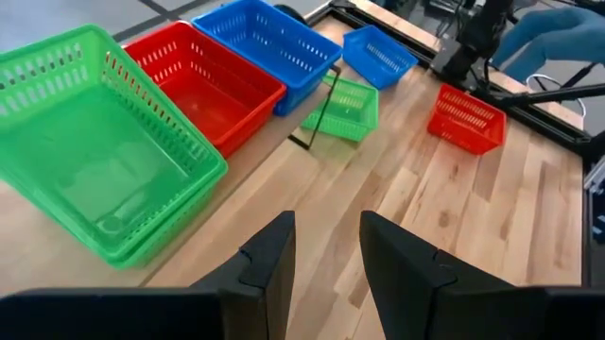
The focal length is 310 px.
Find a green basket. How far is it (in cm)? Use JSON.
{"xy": [108, 159], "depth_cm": 25.4}
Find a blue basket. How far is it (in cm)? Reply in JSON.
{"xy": [388, 59], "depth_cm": 73.0}
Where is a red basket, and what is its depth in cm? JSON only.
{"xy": [221, 90], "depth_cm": 36.5}
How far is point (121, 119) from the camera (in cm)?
26.8
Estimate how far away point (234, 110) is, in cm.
35.8
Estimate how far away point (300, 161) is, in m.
0.525
